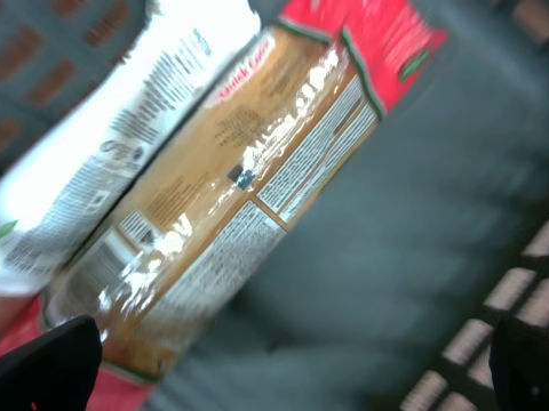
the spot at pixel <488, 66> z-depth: 22.1 centimeters
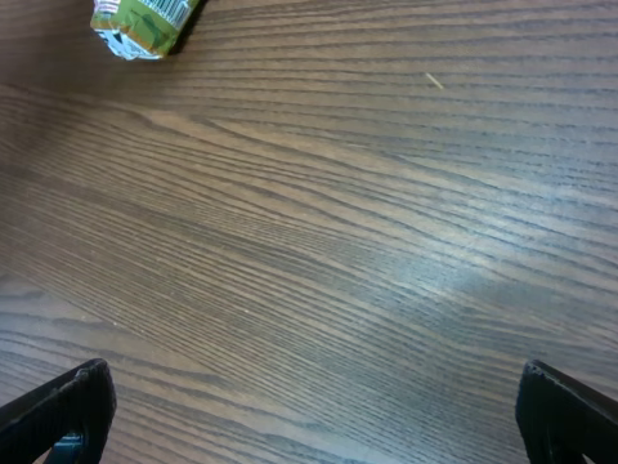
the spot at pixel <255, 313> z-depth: 26.7 centimeters
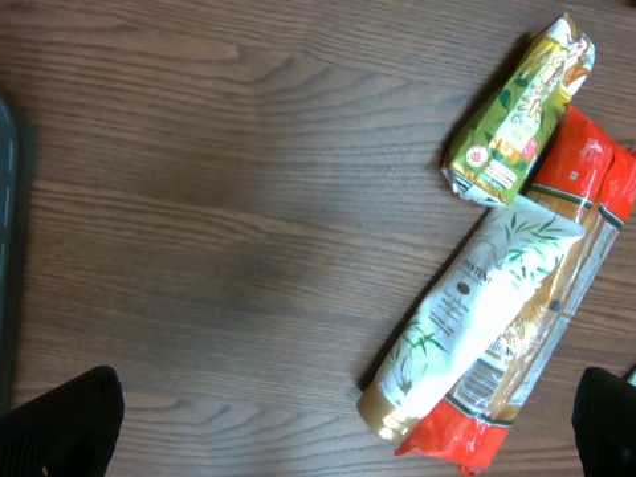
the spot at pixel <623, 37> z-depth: 33.0 centimeters
